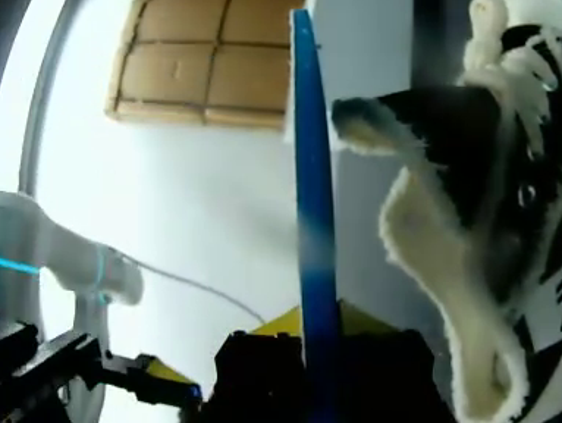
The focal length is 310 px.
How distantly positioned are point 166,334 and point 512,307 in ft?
6.00

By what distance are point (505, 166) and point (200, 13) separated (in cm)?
174.5

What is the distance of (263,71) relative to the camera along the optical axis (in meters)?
1.40

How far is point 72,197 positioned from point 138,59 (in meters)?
0.87

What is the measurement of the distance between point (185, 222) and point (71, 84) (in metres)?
1.17

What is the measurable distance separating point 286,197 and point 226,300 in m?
0.63

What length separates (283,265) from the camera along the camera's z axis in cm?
160.2

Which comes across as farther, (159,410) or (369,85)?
(159,410)

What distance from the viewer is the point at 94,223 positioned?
1.56 meters

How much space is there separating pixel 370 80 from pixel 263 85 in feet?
3.80

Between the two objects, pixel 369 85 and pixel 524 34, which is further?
pixel 369 85

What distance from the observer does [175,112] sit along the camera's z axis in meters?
1.43

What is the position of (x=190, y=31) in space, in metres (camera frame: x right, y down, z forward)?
(-0.511, -0.923, 1.395)

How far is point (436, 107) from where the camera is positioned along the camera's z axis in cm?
8.6

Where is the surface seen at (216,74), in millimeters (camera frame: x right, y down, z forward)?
(-335, -663, 1409)

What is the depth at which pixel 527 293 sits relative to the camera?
3.23 inches

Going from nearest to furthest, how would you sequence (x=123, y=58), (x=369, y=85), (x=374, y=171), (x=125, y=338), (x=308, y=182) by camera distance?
1. (x=308, y=182)
2. (x=369, y=85)
3. (x=374, y=171)
4. (x=123, y=58)
5. (x=125, y=338)

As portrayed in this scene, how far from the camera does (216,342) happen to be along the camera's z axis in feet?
5.35

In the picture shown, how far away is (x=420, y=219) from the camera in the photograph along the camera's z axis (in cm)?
14.9

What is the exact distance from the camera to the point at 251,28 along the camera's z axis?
4.540ft

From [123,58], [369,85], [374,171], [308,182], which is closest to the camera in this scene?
[308,182]

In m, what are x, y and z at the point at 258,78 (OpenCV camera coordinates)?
(-0.120, -0.632, 1.403)

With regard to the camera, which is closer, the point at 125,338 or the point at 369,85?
the point at 369,85
